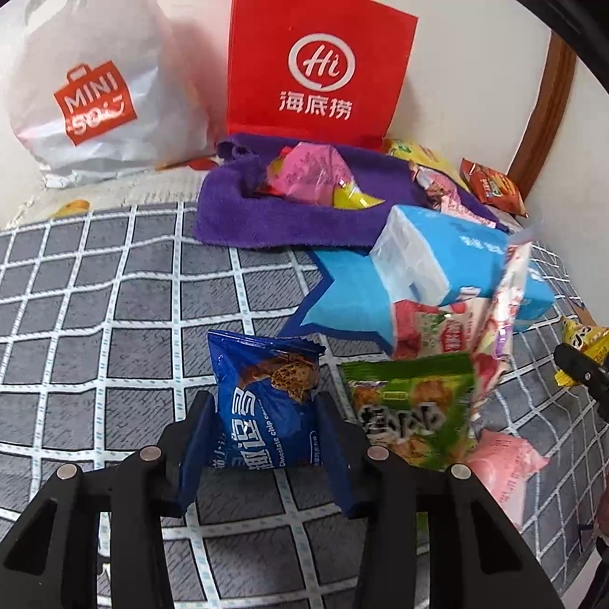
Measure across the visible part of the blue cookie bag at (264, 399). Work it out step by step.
True size: about 5.4 cm
Endpoints: (262, 468), (266, 337)
Size in the image = sqrt((266 - 262)^2 + (468 - 337)^2) = 131 px
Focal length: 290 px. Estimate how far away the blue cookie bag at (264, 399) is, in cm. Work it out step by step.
Distance from the camera = focal length * true size / size in the image = 290 * 5.4 / 131 = 12.0 cm
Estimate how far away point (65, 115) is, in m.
0.208
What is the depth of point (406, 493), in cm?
5.6
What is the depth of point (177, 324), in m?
0.167
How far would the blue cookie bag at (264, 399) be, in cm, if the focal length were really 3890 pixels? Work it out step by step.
Distance from the camera = focal length * true size / size in the image = 3890 * 5.4 / 131 = 160.4 cm
